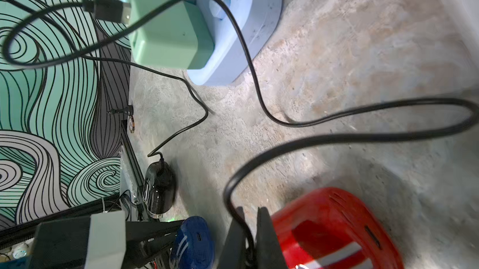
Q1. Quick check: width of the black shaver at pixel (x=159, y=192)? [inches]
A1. 1.9 inches.

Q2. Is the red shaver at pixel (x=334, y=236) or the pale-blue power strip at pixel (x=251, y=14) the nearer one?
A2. The red shaver.

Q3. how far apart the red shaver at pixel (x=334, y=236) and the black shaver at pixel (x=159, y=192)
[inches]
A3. 10.0 inches.

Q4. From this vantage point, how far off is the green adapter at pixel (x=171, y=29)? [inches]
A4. 4.5 inches.

